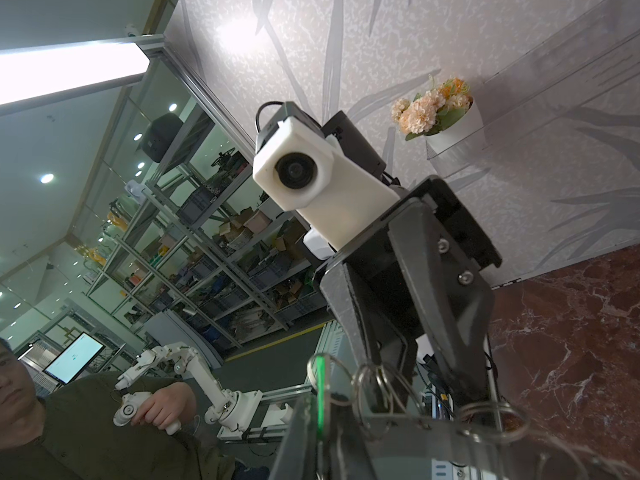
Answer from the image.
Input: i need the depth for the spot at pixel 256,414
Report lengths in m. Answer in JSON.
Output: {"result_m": 1.015}
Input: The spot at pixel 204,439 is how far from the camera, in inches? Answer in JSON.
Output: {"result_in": 40.1}
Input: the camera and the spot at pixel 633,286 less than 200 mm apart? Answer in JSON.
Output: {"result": false}
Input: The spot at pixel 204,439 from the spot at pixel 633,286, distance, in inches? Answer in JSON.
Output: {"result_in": 49.0}
